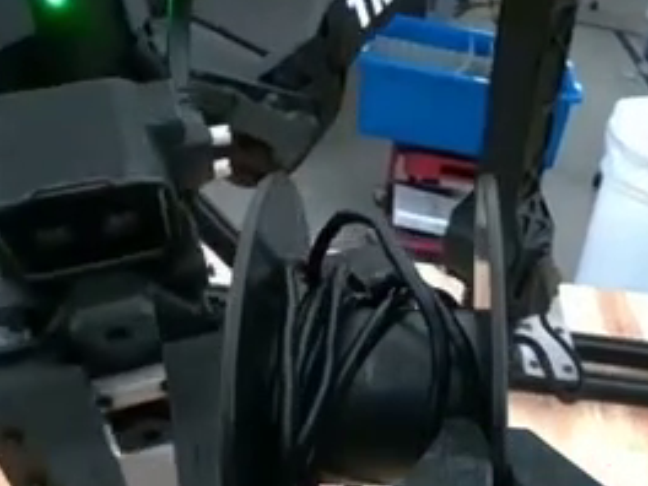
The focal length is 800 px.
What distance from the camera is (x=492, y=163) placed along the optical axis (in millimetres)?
561

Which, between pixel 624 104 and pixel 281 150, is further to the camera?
pixel 624 104

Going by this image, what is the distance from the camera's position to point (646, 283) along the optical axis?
6.053 ft

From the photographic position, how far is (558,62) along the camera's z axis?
0.51 meters

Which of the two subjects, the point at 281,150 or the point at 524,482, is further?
the point at 281,150

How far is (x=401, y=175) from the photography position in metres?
2.33

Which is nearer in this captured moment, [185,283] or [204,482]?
[204,482]

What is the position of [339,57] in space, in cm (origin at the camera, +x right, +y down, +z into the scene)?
(0.8, -8.0, 35.9)

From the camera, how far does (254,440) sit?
11.4 cm

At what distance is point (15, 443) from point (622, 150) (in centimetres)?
170.3

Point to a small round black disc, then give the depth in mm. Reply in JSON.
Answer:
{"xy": [369, 393], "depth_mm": 119}

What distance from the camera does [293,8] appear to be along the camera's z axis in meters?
0.35

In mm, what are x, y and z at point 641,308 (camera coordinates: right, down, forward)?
(333, 68, 797)

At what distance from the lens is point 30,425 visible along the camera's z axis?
8.53 inches

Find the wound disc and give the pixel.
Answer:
[428,428]

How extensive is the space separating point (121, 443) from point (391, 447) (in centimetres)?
15.0

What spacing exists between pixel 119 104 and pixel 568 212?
247.6cm

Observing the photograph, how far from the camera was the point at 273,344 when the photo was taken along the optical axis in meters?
0.12
